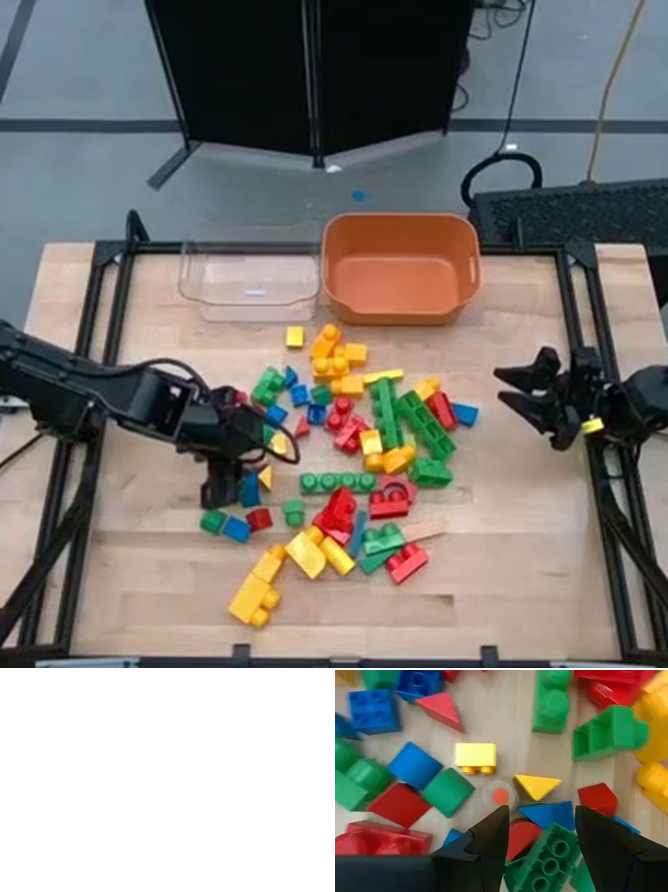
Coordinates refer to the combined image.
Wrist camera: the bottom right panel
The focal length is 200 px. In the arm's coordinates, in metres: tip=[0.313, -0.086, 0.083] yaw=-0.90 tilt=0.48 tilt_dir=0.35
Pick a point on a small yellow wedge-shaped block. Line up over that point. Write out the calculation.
Small yellow wedge-shaped block: at (536, 785)
Spot straight below the gripper: (523, 813)
Error right in the picture ≈ 0.011 m
Error up in the picture ≈ 0.023 m
Picture right, in the arm's axes = (cos(yaw), sin(yaw)) = (cos(-0.90), sin(-0.90)) = (0.622, -0.783)
Picture up, in the arm's axes = (-sin(yaw), cos(yaw)) = (0.783, 0.622)
Move = error right × picture right + error up × picture up = 0.011 × (0.622, -0.783) + 0.023 × (0.783, 0.622) = (0.025, 0.006) m
Target = tip + move = (0.313, -0.086) + (0.025, 0.006) = (0.338, -0.080) m
Length of the move = √(0.025² + 0.006²) = 0.026 m
Already lined up (within 0.02 m)? 0.026 ≥ 0.02, so no
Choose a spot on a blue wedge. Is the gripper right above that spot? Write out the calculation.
Blue wedge: at (547, 814)
Spot straight below the gripper: (523, 813)
Error right in the picture ≈ 0.021 m
Error up in the picture ≈ -0.001 m
Picture right, in the arm's axes = (cos(yaw), sin(yaw)) = (cos(-0.90), sin(-0.90)) = (0.622, -0.783)
Picture up, in the arm's axes = (-sin(yaw), cos(yaw)) = (0.783, 0.622)
Move = error right × picture right + error up × picture up = 0.021 × (0.622, -0.783) + (-0.001) × (0.783, 0.622) = (0.012, -0.017) m
Target = tip + move = (0.313, -0.086) + (0.012, -0.017) = (0.325, -0.103) m
Length of the move = √(0.012² + (-0.017)²) = 0.021 m
Lined up (within 0.02 m)? 0.021 ≥ 0.02, so no
